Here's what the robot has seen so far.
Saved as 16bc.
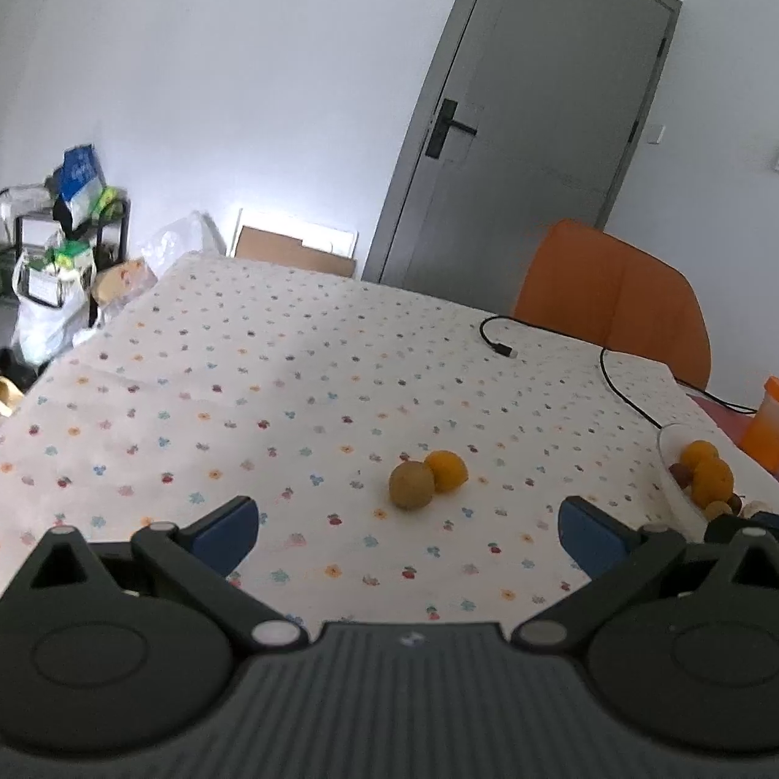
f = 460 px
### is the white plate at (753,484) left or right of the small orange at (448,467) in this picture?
right

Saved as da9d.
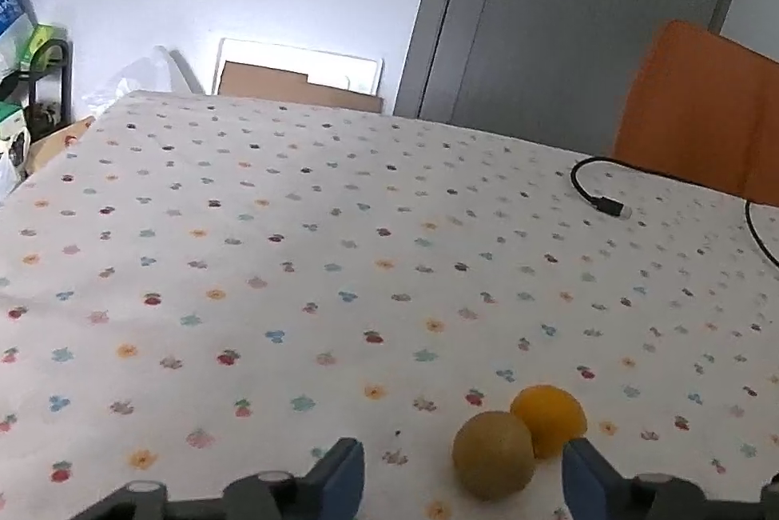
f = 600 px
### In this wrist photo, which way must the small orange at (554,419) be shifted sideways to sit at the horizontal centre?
left

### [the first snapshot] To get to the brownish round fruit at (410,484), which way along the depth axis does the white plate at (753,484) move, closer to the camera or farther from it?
closer

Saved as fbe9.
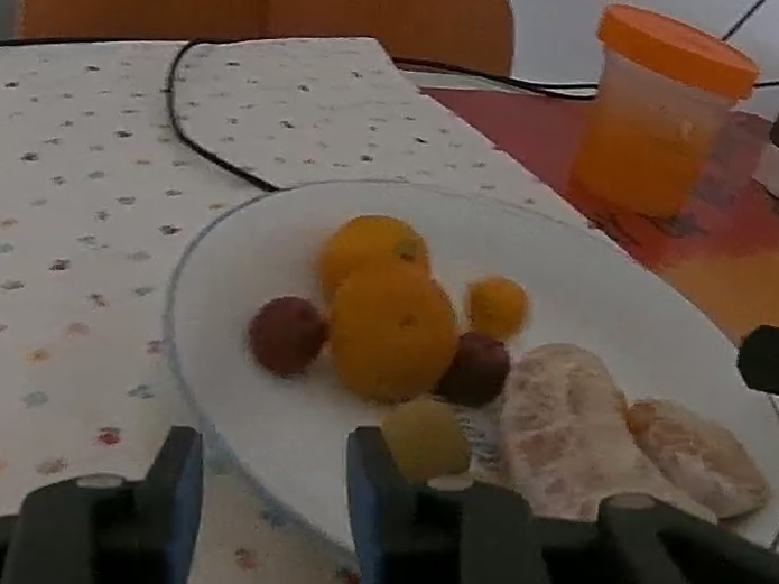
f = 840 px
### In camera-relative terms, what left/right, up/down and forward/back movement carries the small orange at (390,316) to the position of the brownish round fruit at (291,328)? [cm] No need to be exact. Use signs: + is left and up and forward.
(3, 0, 1)

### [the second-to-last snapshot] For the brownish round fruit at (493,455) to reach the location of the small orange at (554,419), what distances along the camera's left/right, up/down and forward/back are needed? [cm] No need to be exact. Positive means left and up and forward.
(-2, 1, 2)

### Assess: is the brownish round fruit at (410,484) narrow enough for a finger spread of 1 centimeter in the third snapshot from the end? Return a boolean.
False

